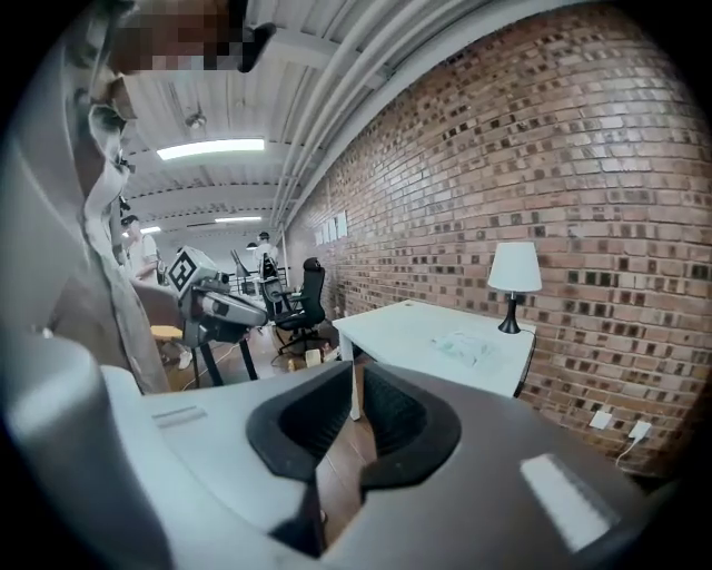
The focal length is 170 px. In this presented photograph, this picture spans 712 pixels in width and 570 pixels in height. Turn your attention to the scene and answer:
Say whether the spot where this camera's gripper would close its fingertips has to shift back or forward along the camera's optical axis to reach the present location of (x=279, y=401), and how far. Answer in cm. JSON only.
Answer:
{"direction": "back", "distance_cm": 5.7}

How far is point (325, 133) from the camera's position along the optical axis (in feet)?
4.926

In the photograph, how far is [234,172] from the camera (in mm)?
2465

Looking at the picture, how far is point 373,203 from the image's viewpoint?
54.44 inches

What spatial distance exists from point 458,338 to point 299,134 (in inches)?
90.50

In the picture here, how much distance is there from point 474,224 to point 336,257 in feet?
5.539

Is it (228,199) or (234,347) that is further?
(228,199)

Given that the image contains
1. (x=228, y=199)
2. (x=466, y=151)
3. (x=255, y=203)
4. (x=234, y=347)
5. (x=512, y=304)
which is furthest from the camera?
(x=255, y=203)

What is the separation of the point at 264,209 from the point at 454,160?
16.606 ft

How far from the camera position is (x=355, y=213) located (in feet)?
5.383

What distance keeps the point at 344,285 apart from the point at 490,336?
1.695 metres

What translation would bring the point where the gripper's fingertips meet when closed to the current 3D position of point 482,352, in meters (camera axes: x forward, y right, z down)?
(0.290, 0.355, 0.153)

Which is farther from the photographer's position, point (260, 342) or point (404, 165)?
point (260, 342)

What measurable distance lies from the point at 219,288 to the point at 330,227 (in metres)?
2.099

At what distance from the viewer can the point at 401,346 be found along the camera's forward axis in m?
0.594

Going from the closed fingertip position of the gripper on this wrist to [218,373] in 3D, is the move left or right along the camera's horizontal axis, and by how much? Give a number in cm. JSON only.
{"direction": "left", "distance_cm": 108.9}

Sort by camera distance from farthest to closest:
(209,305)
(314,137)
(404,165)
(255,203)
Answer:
(255,203)
(314,137)
(404,165)
(209,305)

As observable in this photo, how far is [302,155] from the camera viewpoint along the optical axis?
188.6 centimetres

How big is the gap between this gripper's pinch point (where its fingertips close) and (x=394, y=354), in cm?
50.6

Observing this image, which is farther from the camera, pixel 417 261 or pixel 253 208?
pixel 253 208

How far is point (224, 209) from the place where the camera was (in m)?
3.916

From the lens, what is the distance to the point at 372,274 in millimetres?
1547

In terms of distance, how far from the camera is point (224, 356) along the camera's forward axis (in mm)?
1729

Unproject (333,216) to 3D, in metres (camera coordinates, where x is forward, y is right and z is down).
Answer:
(2.106, -0.352, -0.833)

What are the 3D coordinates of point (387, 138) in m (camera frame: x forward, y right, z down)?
(1.099, 0.219, -1.129)

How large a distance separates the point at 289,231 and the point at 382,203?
4329mm

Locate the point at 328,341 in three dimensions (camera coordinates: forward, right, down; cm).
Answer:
(204.5, -39.9, 77.4)
